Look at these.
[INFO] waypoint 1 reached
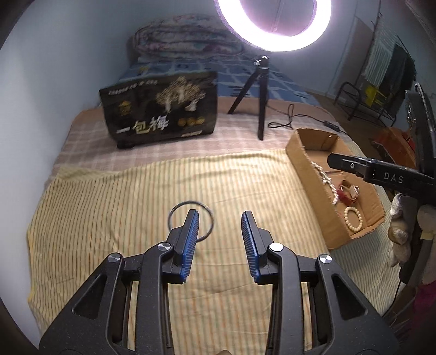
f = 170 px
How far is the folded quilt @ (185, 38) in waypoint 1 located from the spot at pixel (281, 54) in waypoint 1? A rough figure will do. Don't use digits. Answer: one hundred twelve centimetres
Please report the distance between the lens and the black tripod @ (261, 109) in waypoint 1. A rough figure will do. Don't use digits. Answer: thirty-eight centimetres
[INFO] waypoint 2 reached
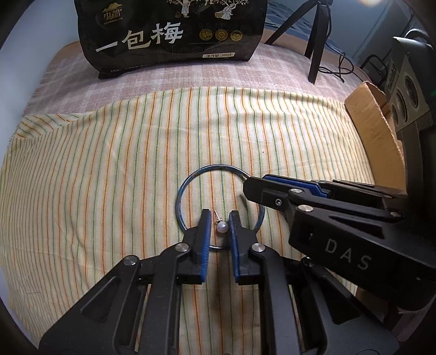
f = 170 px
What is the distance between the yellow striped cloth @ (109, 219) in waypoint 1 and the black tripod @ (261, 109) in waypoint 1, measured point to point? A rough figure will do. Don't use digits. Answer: forty centimetres
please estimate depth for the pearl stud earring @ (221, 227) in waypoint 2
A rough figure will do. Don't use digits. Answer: twelve centimetres
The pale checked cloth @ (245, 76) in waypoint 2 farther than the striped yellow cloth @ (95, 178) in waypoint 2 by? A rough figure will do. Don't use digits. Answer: eight centimetres
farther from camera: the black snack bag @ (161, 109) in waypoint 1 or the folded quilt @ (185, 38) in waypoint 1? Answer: the folded quilt
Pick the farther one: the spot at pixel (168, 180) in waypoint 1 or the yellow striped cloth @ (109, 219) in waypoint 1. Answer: the spot at pixel (168, 180) in waypoint 1
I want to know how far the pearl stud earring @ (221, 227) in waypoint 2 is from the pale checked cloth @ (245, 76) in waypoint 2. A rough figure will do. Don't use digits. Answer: nineteen centimetres
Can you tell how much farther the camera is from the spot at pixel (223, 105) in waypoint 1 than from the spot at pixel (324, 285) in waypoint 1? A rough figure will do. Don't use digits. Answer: forty-four centimetres
